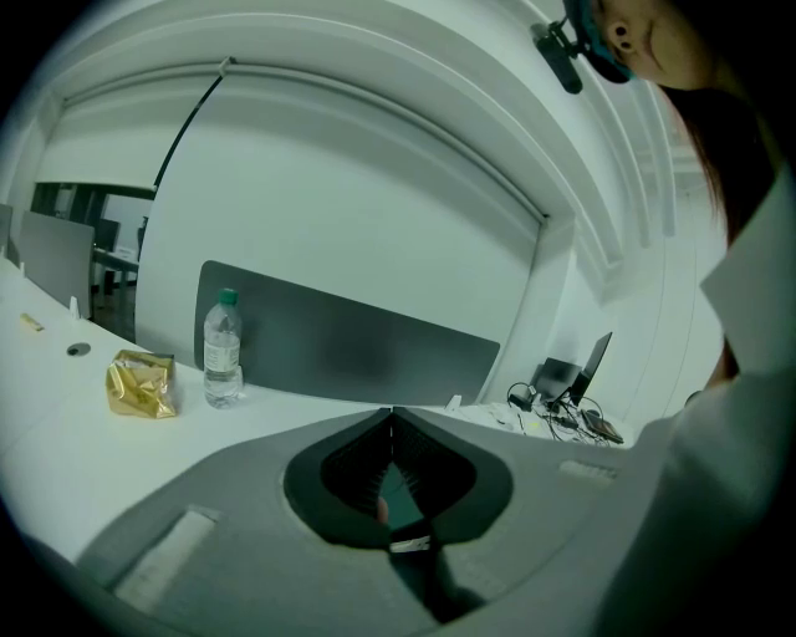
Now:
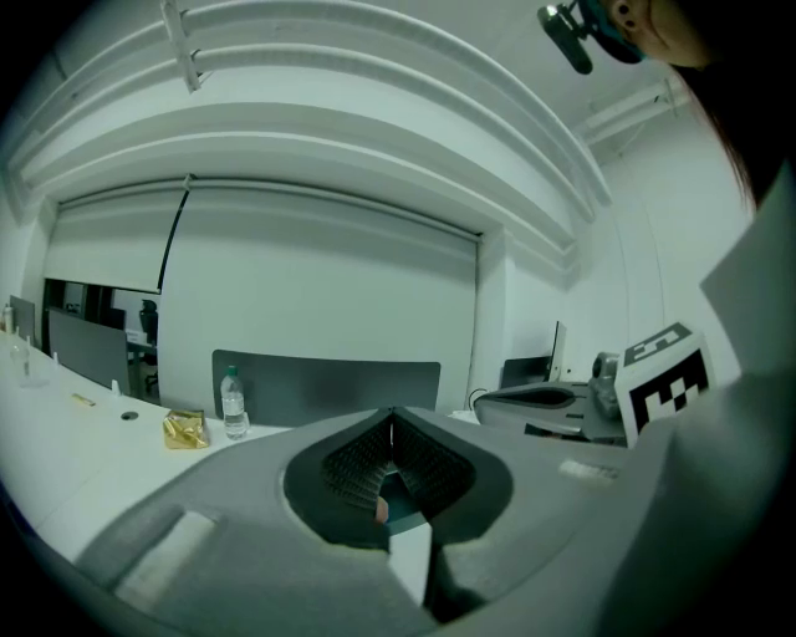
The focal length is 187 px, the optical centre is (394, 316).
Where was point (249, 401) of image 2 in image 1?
[247, 348]
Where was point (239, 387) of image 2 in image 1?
[235, 326]
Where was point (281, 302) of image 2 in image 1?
[314, 222]
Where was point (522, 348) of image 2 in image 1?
[558, 350]
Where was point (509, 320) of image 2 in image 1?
[558, 316]
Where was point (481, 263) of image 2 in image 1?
[541, 247]
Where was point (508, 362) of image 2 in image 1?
[547, 361]
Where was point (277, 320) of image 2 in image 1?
[303, 244]
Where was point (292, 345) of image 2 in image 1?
[316, 281]
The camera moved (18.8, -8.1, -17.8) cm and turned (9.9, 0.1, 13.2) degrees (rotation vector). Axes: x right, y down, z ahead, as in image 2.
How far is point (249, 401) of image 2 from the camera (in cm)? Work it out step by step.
In image 1: (247, 348)
Lens distortion: too large to triangulate
Depth by eye ≈ 48.5 cm
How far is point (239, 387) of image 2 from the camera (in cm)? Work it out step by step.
In image 1: (235, 326)
Lens distortion: too large to triangulate
Depth by eye ≈ 43.4 cm
